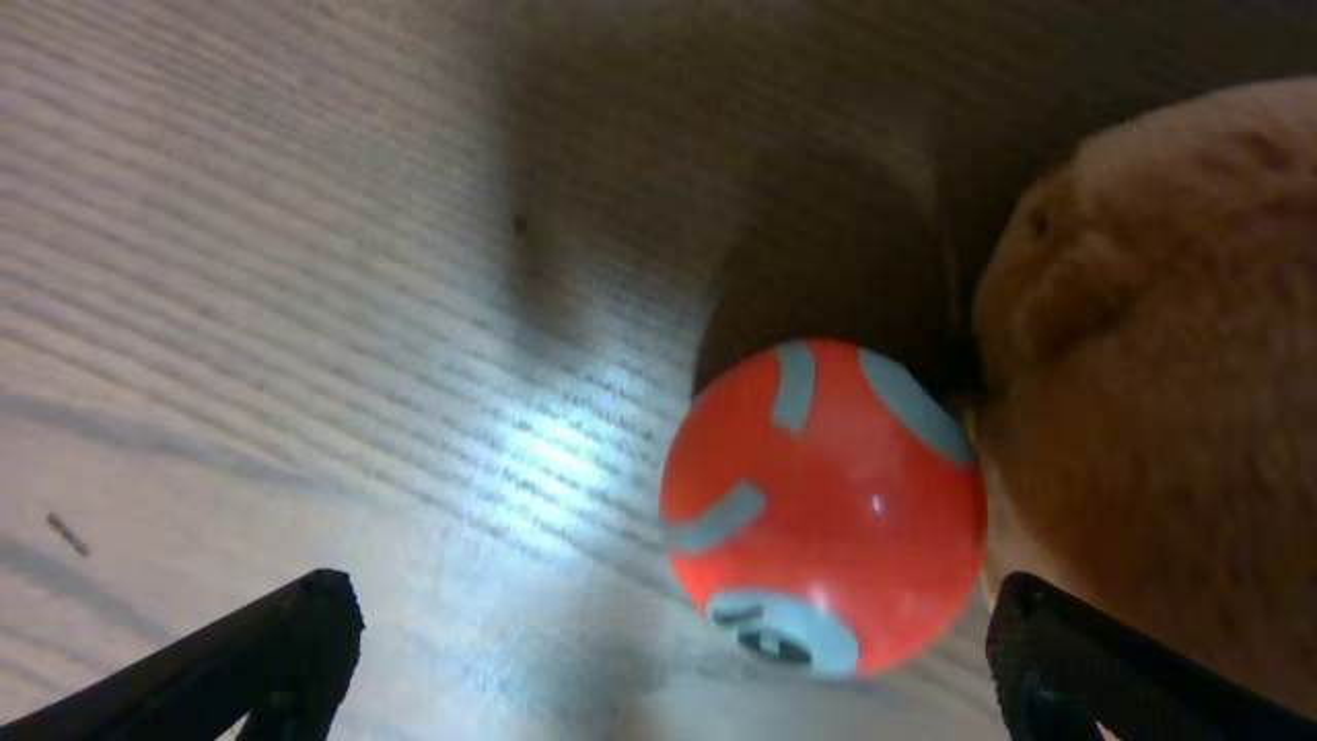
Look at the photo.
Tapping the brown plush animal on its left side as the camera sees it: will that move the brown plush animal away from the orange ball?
yes
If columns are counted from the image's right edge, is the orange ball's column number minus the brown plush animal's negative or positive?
positive
